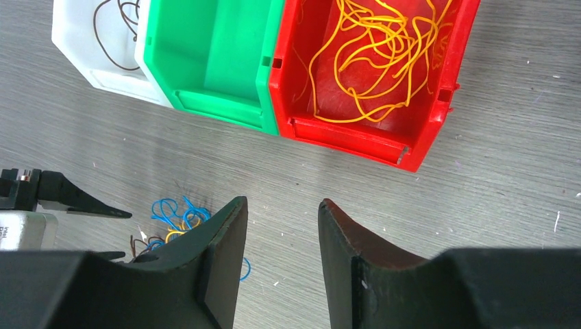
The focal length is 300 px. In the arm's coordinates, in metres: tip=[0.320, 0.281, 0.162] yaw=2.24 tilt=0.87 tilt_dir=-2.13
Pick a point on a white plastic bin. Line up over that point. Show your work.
White plastic bin: pixel (118, 80)
Going straight down, the gripper lands at: (338, 177)
Offset right in the image ≈ -0.229 m
Offset up in the image ≈ 0.099 m
Image right, in the arm's axes = (cos(yaw), sin(yaw)) = (cos(2.24), sin(2.24)) = (-0.620, 0.784)
Image up, in the arm's axes = (-sin(yaw), cos(yaw)) = (-0.784, -0.620)
Move = offset right × image right + offset up × image up = -0.229 × (-0.620, 0.784) + 0.099 × (-0.784, -0.620) = (0.064, -0.241) m
New position = tip + move = (0.320, 0.281) + (0.064, -0.241) = (0.384, 0.040) m
Length of the move = √(0.064² + (-0.241)²) = 0.249 m
Lined up before moving (within 0.02 m)? 0.249 ≥ 0.02, so no
